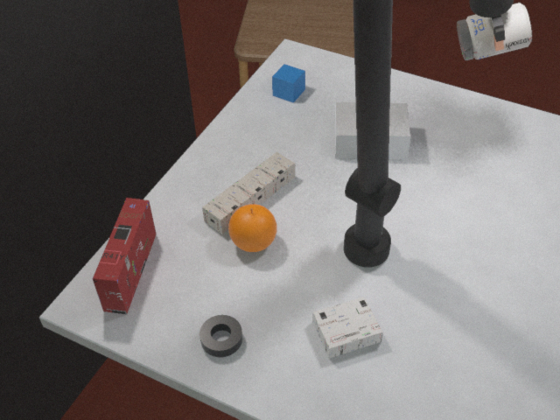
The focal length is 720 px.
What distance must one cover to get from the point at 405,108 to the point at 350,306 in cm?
46.5

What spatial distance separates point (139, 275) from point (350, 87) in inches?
25.30

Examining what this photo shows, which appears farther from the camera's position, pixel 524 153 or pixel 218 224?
pixel 524 153

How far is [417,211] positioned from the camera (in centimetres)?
130.4

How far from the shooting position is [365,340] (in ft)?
3.60

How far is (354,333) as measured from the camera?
3.597 ft

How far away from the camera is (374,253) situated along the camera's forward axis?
1.19 metres

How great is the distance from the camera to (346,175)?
137.1 centimetres

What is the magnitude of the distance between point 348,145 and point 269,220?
0.27m

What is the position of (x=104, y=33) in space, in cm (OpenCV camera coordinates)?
(-37.9, -38.1, 156.2)

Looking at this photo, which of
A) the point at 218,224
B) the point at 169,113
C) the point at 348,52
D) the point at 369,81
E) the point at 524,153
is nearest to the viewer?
the point at 369,81

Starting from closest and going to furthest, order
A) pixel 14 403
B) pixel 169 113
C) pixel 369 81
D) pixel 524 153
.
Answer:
pixel 369 81, pixel 524 153, pixel 14 403, pixel 169 113

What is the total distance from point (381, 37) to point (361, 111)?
13.0 centimetres

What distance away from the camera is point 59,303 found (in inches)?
46.46

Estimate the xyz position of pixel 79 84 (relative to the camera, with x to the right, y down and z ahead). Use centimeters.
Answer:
(-42.8, -26.7, 154.1)

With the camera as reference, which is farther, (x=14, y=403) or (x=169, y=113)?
(x=169, y=113)

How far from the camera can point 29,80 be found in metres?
1.40

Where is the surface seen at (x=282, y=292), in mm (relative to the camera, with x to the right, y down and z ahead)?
(4, 136, 1186)

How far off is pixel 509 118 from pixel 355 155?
1.136 feet

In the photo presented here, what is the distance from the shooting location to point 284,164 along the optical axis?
133.9 centimetres

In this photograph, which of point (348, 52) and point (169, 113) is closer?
point (169, 113)

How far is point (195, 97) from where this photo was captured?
2.86m

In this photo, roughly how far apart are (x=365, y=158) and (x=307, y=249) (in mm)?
259
